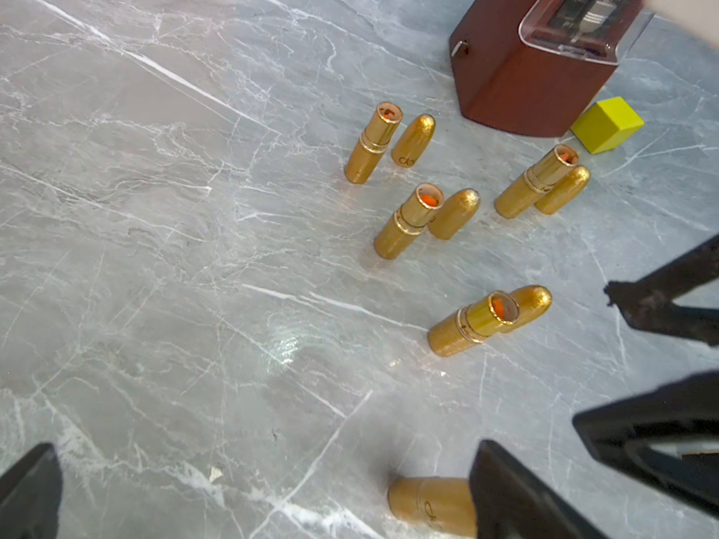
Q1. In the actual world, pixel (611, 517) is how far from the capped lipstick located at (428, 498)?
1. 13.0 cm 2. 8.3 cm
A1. 1. 13.0 cm

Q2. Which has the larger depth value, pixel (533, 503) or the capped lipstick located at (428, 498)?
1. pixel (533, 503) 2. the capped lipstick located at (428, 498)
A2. 2. the capped lipstick located at (428, 498)

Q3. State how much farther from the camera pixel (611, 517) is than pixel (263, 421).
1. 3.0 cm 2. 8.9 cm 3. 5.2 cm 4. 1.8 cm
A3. 3. 5.2 cm

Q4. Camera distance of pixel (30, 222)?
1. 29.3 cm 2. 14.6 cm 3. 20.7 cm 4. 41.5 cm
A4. 3. 20.7 cm

